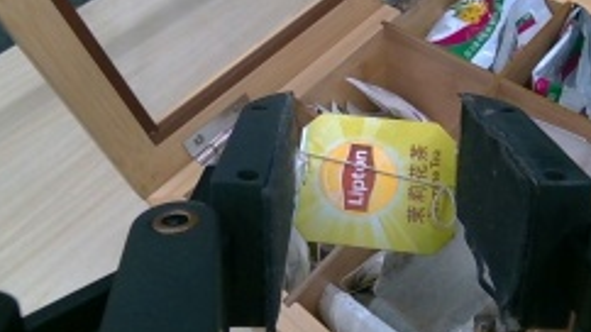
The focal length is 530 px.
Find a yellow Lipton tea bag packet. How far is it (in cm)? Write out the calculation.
Position in the image: (377, 181)
Edges: (372, 248), (383, 117)
Apparent span = √((383 − 372)² + (248 − 117)²) = 131 px
Physical span ≈ 2.7 cm
Distance from the camera = focal length × physical span / apparent span = 530 × 2.7 / 131 = 10.9 cm
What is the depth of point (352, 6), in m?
0.285
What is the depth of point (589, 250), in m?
0.072
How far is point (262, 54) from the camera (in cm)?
25.8
